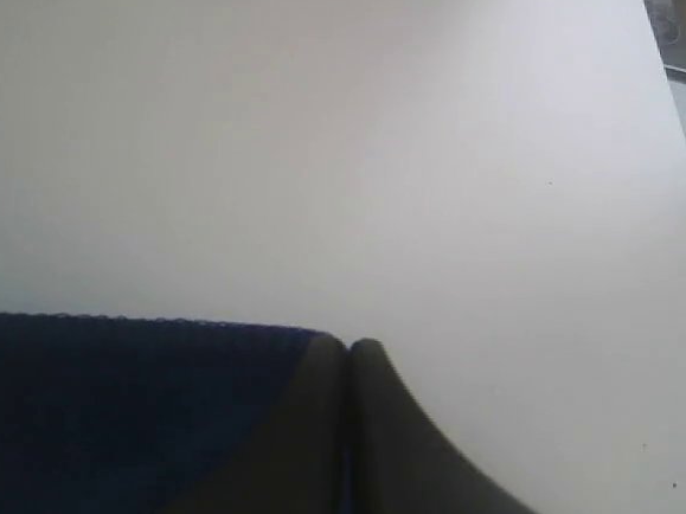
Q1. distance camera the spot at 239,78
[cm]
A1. 28.6

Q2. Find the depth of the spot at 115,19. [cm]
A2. 27.8

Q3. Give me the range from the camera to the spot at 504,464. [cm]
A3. 24.9

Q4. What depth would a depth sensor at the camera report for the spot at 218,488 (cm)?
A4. 6.9

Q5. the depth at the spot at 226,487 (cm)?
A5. 6.9

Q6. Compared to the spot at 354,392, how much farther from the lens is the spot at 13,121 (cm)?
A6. 14.7

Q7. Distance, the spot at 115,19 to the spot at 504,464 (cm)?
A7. 26.9

